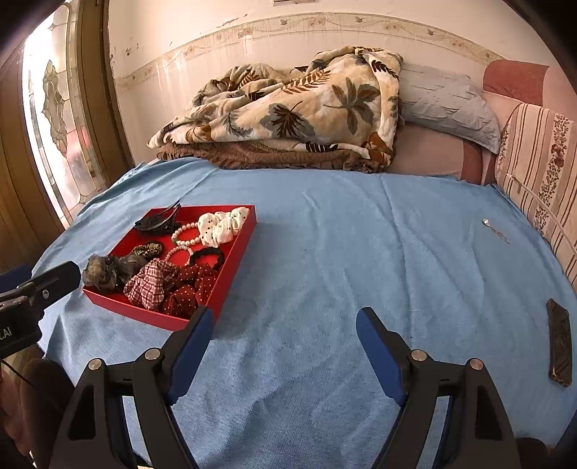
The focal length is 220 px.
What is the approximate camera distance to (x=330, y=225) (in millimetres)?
373

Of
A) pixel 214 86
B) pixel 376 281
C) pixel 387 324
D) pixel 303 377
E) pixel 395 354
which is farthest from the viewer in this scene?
pixel 214 86

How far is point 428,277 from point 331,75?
0.571 m

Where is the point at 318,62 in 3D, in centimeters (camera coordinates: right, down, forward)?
(11.6, -64.3, 55.6)

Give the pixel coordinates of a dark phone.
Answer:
(559, 342)

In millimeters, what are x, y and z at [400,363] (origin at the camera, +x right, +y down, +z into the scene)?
(43, 43, 67)

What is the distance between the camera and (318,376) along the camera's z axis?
183 mm

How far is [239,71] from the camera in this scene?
65.5cm

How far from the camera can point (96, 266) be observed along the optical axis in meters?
0.226

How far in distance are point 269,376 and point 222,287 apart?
120mm

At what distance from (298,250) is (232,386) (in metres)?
0.213

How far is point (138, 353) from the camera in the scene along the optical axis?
7.90 inches

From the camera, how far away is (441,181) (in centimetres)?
48.8

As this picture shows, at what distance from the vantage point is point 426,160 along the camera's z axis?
51.6 centimetres

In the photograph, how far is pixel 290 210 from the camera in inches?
16.38

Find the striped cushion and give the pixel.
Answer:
[541, 169]

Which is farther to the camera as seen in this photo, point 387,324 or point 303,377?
point 387,324

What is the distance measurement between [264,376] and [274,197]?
361 mm

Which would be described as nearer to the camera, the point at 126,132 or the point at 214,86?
the point at 214,86
